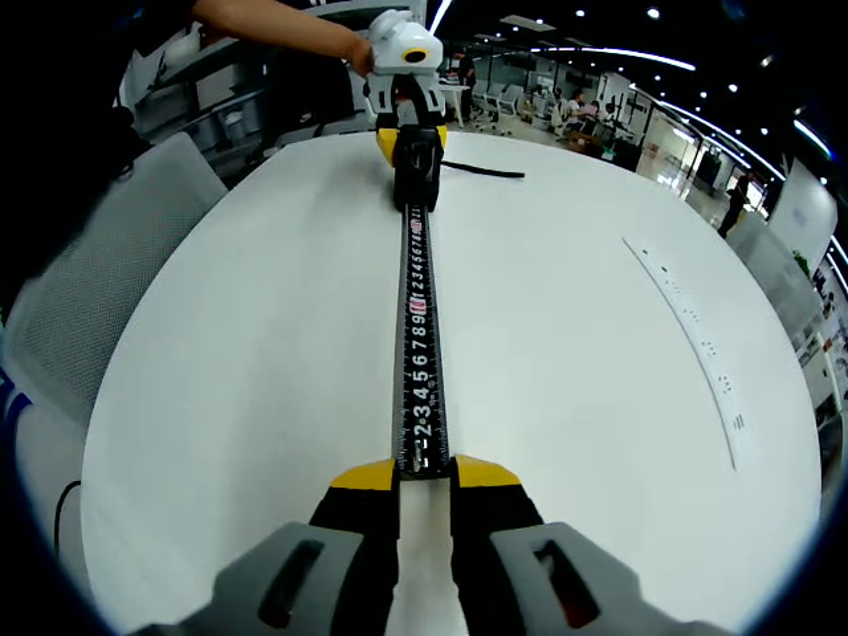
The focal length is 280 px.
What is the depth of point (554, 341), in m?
0.179
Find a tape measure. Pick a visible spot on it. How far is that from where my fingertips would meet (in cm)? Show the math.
Where the fingertips would meet: pixel (437, 456), depth ≈ 12.5 cm
Tape measure: pixel (422, 453), depth ≈ 11.5 cm
Forward = object depth - fingertip depth = 11.5 - 12.5 = -1.0 cm
Right of the fingertips ≈ -0.7 cm
Down from the fingertips ≈ -0.6 cm
Straight-line distance = √(forward² + right² + down²) = √((-1.0)² + (-0.7)² + (-0.6)²) = 1.4 cm
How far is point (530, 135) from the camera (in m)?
3.494
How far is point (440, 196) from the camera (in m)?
0.298
